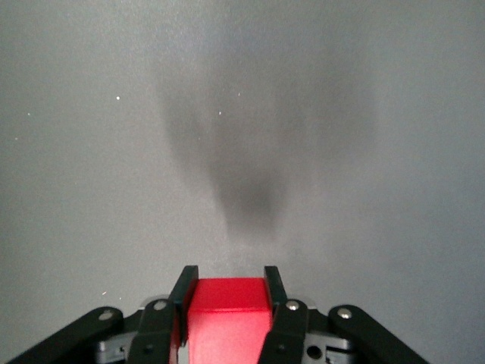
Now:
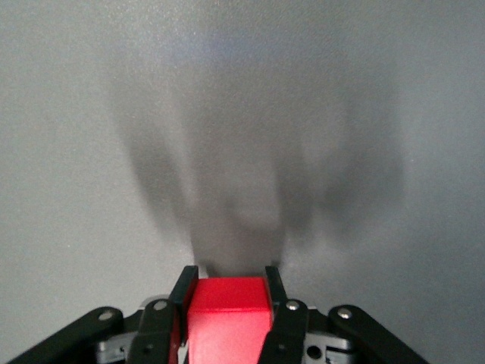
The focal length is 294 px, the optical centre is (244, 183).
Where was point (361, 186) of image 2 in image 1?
[378, 291]
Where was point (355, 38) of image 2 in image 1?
[377, 200]
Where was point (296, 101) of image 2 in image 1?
[337, 236]
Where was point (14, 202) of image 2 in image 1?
[134, 294]
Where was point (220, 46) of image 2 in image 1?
[290, 201]
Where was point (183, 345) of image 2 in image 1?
moved
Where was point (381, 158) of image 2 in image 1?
[391, 273]
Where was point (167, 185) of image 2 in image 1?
hidden
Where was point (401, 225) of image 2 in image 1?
[403, 317]
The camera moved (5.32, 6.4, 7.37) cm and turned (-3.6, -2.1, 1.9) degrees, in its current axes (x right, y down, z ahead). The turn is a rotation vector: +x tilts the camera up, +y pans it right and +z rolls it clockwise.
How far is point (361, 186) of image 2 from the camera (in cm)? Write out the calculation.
Same point in image 1: (378, 291)
Lens distortion: small
Without the rotation = (378, 291) rotated by (3.6, 2.1, -1.9) degrees = (392, 268)
Shift in y = 268 - 186 = 82 px
Pixels from centre = 268 - 183 = 85 px
Depth = (focal length * move down - pixels from centre * move ahead) / shift = (294 * 6.4 - 85 * 7.37) / 82 = (1881.6 - 626.45) / 82 = 1255.15 / 82 = 15.3 cm
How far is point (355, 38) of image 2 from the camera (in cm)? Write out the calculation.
Same point in image 1: (377, 200)
Lens distortion: small
Without the rotation = (377, 200) rotated by (3.6, 2.1, -1.9) degrees = (390, 177)
Shift in y = 177 - 38 = 139 px
Pixels from centre = 177 - 183 = -6 px
Depth = (focal length * move down - pixels from centre * move ahead) / shift = (294 * 6.4 - (-6) * 7.37) / 139 = (1881.6 - (-44.22)) / 139 = 1925.82 / 139 = 13.9 cm
